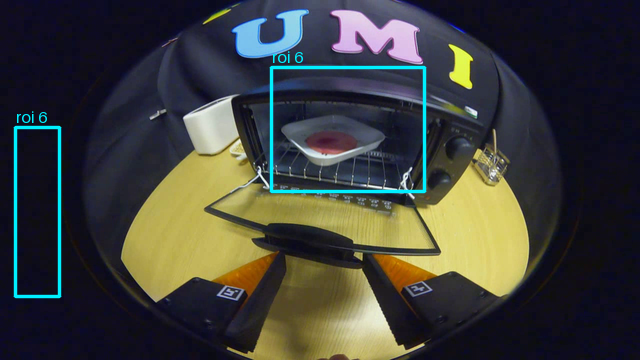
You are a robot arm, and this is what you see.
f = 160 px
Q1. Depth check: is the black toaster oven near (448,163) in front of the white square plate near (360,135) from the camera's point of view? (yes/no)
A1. yes

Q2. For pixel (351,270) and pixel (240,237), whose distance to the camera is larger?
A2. pixel (240,237)

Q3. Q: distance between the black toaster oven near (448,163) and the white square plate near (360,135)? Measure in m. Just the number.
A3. 0.157

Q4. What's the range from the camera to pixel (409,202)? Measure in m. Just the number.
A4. 0.245

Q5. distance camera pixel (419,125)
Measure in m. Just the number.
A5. 0.187

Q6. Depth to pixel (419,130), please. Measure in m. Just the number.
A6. 0.194

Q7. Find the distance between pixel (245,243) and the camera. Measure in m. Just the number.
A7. 0.215

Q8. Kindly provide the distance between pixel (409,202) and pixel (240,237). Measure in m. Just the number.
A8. 0.281

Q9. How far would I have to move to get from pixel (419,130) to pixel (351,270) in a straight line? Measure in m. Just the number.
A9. 0.243

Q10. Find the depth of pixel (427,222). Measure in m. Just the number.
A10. 0.237

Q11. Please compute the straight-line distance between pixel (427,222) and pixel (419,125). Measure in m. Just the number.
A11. 0.184

